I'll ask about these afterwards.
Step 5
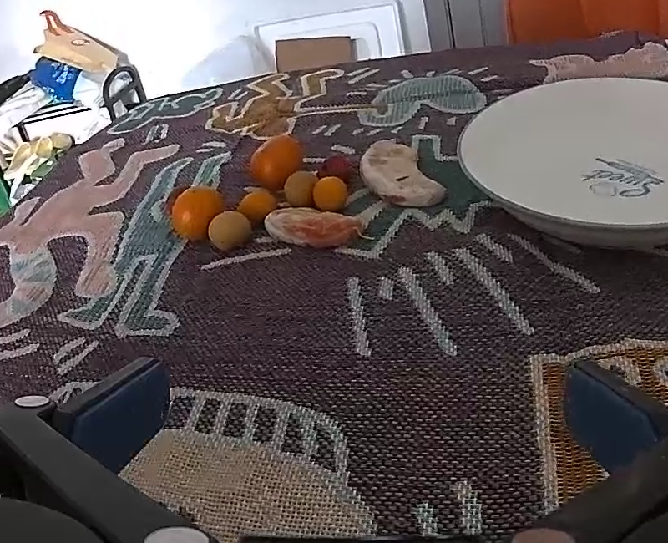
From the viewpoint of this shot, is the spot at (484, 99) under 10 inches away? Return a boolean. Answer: False
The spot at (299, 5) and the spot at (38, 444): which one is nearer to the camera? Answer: spot at (38, 444)
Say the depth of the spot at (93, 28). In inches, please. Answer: 76.6
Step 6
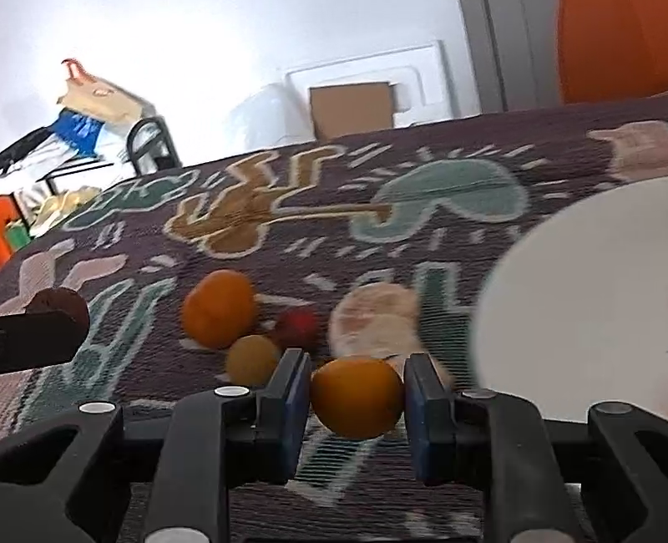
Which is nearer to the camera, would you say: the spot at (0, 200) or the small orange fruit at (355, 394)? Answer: small orange fruit at (355, 394)
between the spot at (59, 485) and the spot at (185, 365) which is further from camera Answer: spot at (185, 365)
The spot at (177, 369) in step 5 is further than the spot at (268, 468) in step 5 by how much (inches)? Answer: 2.5
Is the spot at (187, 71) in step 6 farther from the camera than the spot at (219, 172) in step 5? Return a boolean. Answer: True
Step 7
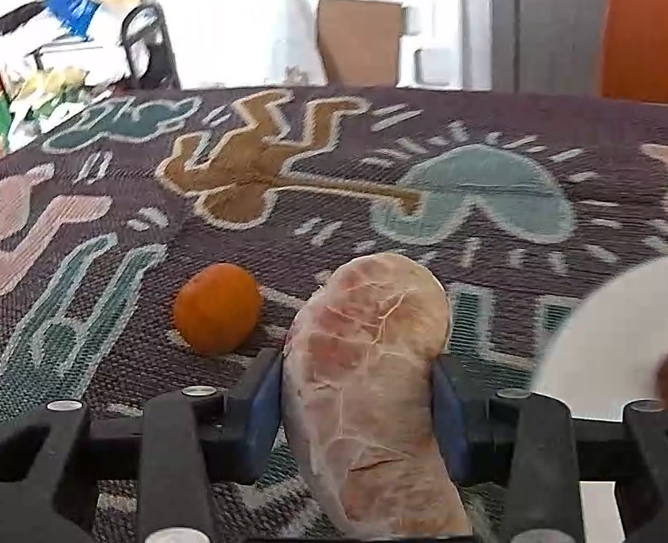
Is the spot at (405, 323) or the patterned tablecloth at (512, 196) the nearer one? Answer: spot at (405, 323)
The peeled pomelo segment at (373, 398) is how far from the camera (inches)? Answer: 4.5
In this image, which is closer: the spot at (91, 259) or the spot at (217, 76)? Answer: spot at (91, 259)
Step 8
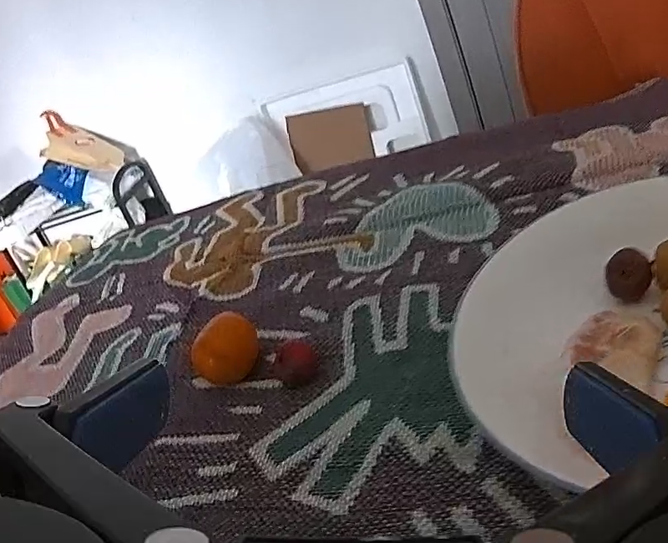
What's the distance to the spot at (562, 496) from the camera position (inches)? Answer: 8.4
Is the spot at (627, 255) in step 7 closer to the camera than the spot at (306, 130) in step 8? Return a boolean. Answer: True
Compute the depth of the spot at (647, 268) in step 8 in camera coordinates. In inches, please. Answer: 10.8
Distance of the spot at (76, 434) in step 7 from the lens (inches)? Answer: 3.2
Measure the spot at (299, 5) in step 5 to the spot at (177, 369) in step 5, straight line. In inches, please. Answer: 67.1
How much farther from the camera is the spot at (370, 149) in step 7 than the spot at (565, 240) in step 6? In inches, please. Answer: 5.5
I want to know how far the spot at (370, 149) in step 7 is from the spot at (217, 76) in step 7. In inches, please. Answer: 63.3
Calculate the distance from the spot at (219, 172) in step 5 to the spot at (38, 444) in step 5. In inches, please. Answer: 17.6
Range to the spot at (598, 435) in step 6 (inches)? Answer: 3.3
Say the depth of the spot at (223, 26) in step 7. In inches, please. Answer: 69.6
